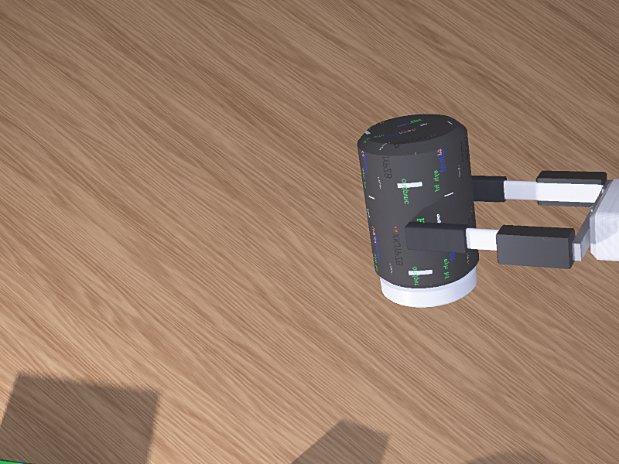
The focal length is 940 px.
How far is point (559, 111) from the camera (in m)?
1.00
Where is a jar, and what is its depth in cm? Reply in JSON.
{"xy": [418, 189], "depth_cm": 62.6}
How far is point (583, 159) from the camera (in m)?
0.99
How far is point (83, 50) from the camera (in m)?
1.03
